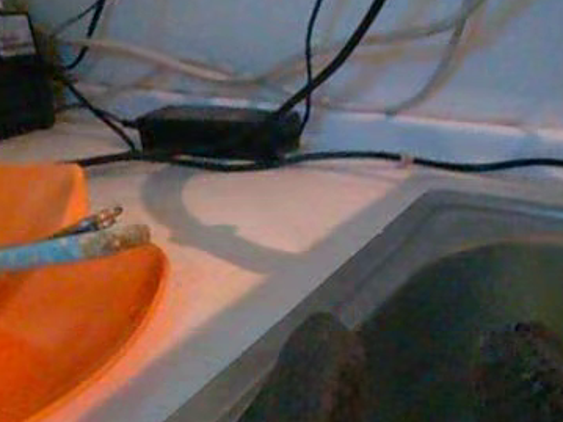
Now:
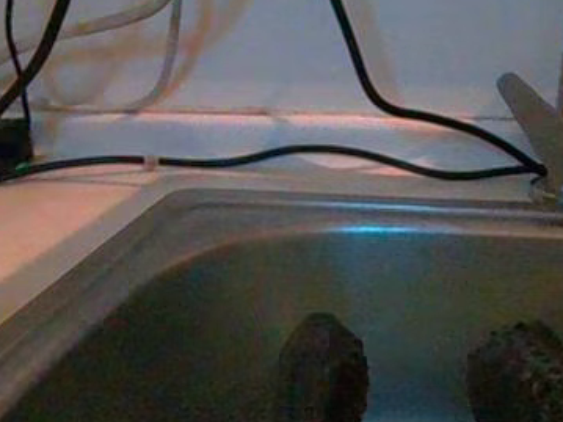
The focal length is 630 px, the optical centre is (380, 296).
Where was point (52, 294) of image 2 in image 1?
[343, 271]
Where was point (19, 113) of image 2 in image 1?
[302, 107]
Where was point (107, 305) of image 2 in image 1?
[390, 287]
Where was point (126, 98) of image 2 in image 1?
[389, 100]
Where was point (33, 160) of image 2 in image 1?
[300, 149]
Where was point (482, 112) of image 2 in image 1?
out of view
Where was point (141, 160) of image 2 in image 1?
[398, 158]
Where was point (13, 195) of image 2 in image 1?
[288, 178]
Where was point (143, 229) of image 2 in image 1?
[408, 222]
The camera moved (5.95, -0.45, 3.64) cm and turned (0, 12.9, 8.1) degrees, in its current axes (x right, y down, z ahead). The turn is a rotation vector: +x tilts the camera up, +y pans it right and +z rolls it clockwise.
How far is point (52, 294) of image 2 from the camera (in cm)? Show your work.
In image 1: (343, 271)
Lens distortion: small
Corrected for the turn = (343, 271) rotated by (0, -12.9, -8.1) degrees = (193, 286)
Shift in x = 193 - 52 = 141 px
Pixels from centre = 193 - 380 = -187 px
Depth = (focal length * move right - pixels from centre * move ahead) / shift = (630 * 5.95 - (-187) * 3.64) / 141 = (3748.5 - (-680.68)) / 141 = 4429.18 / 141 = 31.4 cm
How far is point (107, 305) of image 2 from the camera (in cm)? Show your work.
In image 1: (390, 287)
Lens distortion: small
Corrected for the turn = (390, 287) rotated by (0, -12.9, -8.1) degrees = (245, 296)
Shift in x = 245 - 107 = 138 px
Pixels from centre = 245 - 380 = -135 px
Depth = (focal length * move right - pixels from centre * move ahead) / shift = (630 * 5.95 - (-135) * 3.64) / 138 = (3748.5 - (-491.4)) / 138 = 4239.9 / 138 = 30.7 cm
